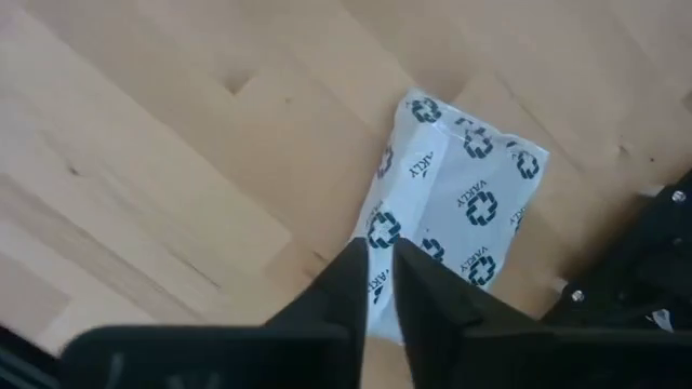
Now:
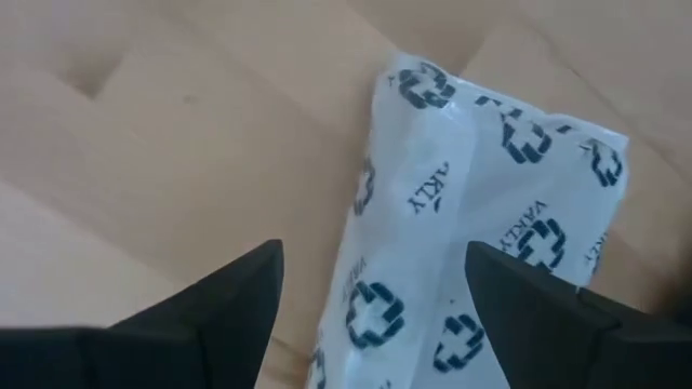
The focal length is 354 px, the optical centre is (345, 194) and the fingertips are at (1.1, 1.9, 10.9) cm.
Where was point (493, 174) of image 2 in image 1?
[457, 161]
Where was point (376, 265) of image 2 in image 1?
[388, 203]
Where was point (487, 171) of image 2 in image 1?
[453, 159]
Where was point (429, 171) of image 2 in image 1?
[422, 155]
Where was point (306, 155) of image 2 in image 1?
[352, 140]
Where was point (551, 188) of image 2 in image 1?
[490, 174]
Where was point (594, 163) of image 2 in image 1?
[518, 164]
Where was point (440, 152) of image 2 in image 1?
[428, 147]
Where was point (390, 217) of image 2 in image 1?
[399, 177]
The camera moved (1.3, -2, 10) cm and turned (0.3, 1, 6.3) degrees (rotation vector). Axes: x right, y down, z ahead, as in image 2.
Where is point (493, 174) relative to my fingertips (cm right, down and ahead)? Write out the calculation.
Match in image 1: (457, 161)
Lens distortion: small
Without the rotation = (457, 161) rotated by (-0.3, -1, -6.3) degrees = (446, 151)
Disparity in x = 446 − 493 = -47 px
Pixels from centre = 446 − 345 = 101 px
Depth = (focal length × move right − pixels from centre × move ahead) ÷ disparity = (354 × 1.3 − 101 × 10) ÷ (-47) = (460.2 − 1010) ÷ (-47) = -549.8 ÷ (-47) = 11.7 cm
Right of the camera = (x − centre x) × depth ÷ focal length = (493 − 345) × 11.7 ÷ 354 = 4.9 cm
Down from the camera = (y − centre y) × depth ÷ focal length = (174 − 194) × 11.7 ÷ 354 = -0.7 cm
From the fingertips = (right, down, depth) − fingertips = (4.9, -0.7, 11.7) − (1.1, 1.9, 10.9) = (3.8, -2.6, 0.8) cm
Between the fingers? no
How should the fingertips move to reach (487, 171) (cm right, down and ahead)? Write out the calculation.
Match in image 1: (453, 159)
Lens distortion: small
Without the rotation = (453, 159) rotated by (-0.3, -1, -6.3) degrees = (442, 150)
Disparity in x = 442 − 487 = -45 px
Pixels from centre = 442 − 345 = 97 px
Depth = (focal length × move right − pixels from centre × move ahead) ÷ disparity = (354 × 1.3 − 97 × 10) ÷ (-45) = (460.2 − 970) ÷ (-45) = -509.8 ÷ (-45) = 11.3 cm
Right of the camera = (x − centre x) × depth ÷ focal length = (487 − 345) × 11.3 ÷ 354 = 4.5 cm
Down from the camera = (y − centre y) × depth ÷ focal length = (171 − 194) × 11.3 ÷ 354 = -0.7 cm
From the fingertips = (right, down, depth) − fingertips = (4.5, -0.7, 11.3) − (1.1, 1.9, 10.9) = (3.4, -2.6, 0.4) cm
Between the fingers? no
